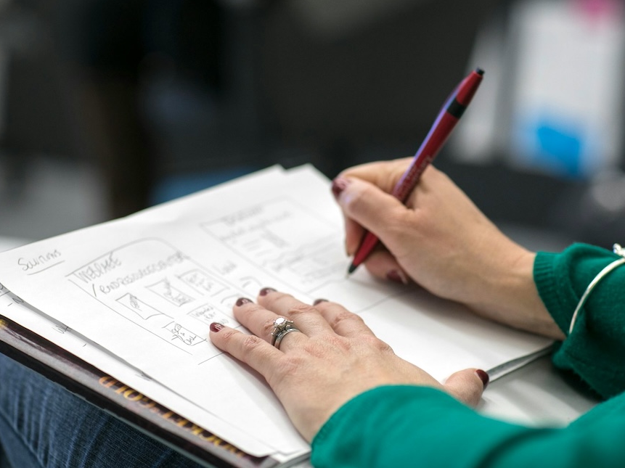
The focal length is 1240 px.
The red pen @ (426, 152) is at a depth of 69.4 centimeters.
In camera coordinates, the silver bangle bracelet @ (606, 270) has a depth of 65.9 centimeters.
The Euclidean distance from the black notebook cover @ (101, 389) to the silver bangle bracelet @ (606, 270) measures 27.4 centimeters.
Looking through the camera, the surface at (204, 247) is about 68.2 centimeters away.
